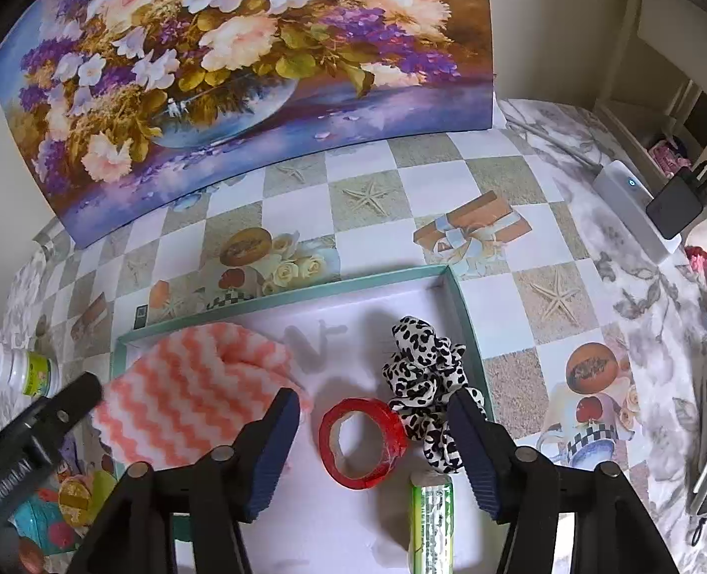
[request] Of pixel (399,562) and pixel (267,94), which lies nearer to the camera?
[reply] pixel (399,562)
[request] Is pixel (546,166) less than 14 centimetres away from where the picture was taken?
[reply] nope
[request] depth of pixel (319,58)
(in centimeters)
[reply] 22.6 centimetres
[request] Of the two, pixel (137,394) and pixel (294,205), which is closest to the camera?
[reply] pixel (137,394)
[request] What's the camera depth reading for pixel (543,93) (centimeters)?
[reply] 31.4 centimetres
